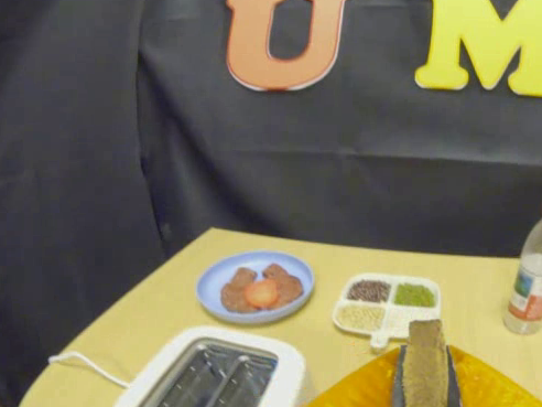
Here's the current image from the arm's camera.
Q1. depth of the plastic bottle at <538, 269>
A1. approx. 13.4 inches

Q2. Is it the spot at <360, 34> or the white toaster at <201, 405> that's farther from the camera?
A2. the spot at <360, 34>

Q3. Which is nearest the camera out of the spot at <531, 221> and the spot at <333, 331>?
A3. the spot at <333, 331>

